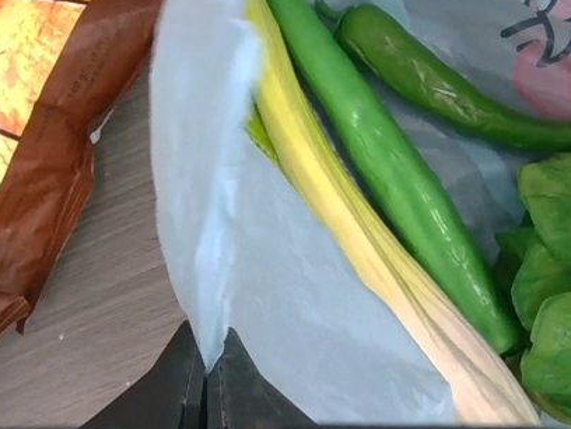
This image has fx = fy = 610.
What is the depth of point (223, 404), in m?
0.092
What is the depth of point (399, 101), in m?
0.323
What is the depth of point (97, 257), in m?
0.339
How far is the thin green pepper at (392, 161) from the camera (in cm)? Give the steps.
True span ≈ 2.8 cm
Edges: (363, 181), (414, 148)
Span in pixels = √((414 − 363)² + (181 − 148)²) = 61 px
Depth = focal length × true span / span in pixels = 610 × 2.8 / 61 = 28.0 cm
